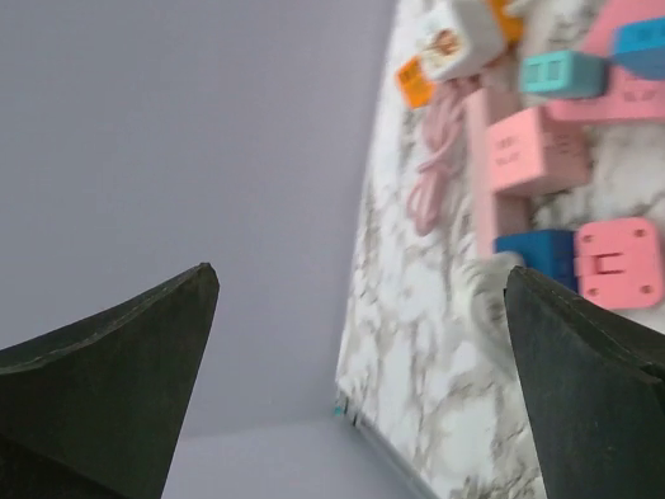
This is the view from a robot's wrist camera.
If the arm picks up the pink plastic cube socket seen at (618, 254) and sets it down on the white plug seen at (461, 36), is its sideways motion in the image rightward? Answer: No.
After a quarter turn counterclockwise, is the white plug above or below the pink plastic cube socket? Answer: Below.
